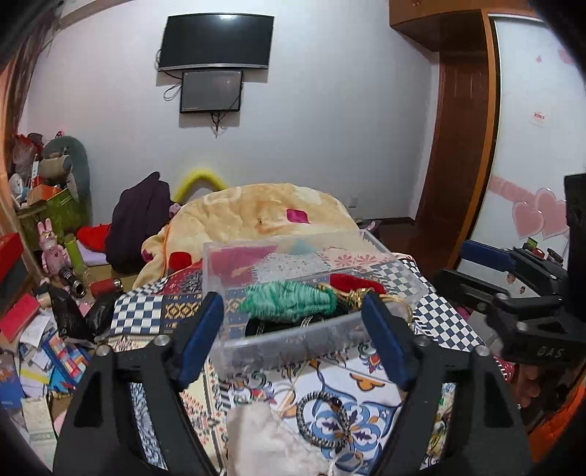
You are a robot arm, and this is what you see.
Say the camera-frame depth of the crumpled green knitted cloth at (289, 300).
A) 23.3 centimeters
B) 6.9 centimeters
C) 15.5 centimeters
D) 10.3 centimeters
A
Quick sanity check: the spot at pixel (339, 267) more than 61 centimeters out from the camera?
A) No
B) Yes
A
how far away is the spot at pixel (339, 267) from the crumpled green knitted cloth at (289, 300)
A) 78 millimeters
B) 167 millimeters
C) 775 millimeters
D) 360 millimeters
B
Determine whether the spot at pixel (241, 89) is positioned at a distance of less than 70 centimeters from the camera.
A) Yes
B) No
B
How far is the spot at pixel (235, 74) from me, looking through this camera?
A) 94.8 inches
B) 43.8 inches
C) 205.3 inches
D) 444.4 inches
B
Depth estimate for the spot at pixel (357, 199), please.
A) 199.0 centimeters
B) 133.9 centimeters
A
